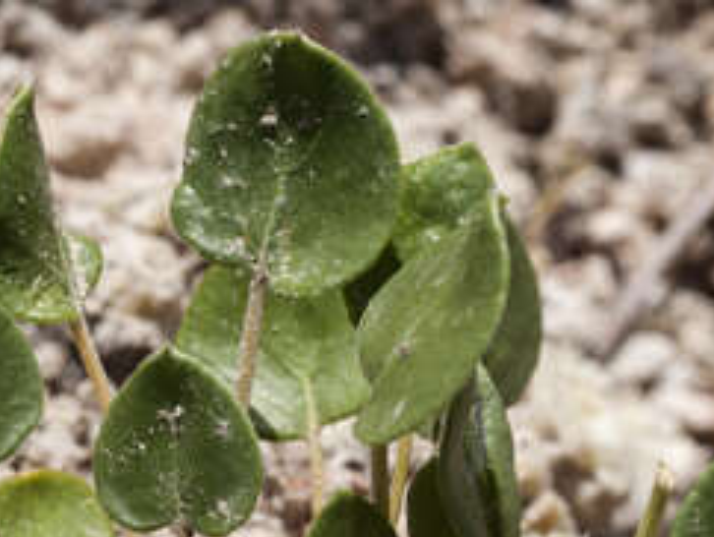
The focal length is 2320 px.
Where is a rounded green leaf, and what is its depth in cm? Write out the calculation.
Pixel: (287, 166)
Opposite edges: (269, 33), (308, 293)
Apparent size = sqrt((308 - 269)**2 + (293 - 33)**2) = 263 px
Actual size ~ 2.0 cm
Distance from the camera = focal length * actual size / apparent size = 2320 * 2.0 / 263 = 17.6 cm
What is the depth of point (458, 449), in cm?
16.5
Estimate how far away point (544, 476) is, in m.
0.225
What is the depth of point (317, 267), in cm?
17.8
